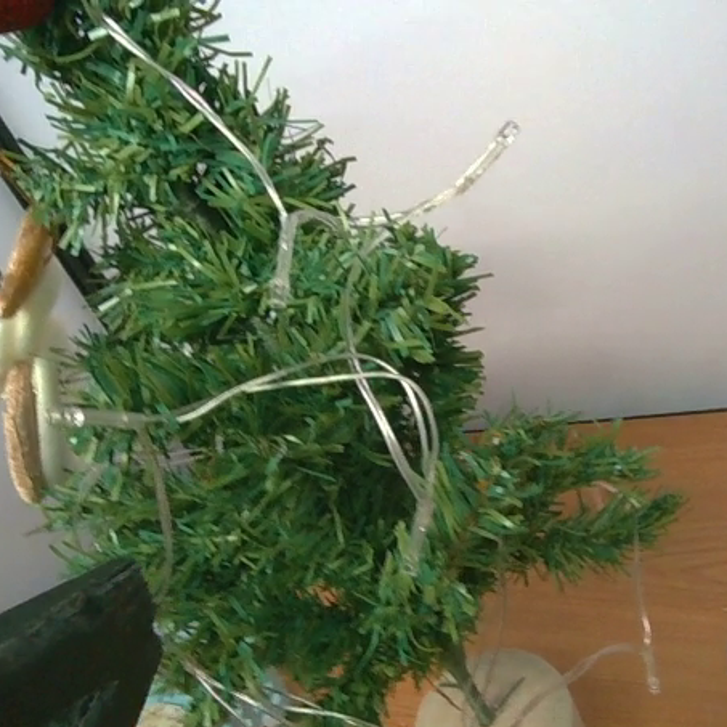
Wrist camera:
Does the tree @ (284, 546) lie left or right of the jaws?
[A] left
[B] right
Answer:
[A] left
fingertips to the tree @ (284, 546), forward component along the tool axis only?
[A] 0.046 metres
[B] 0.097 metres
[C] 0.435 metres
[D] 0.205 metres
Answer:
[B] 0.097 metres
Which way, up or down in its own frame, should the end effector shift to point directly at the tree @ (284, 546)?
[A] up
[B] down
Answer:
[B] down
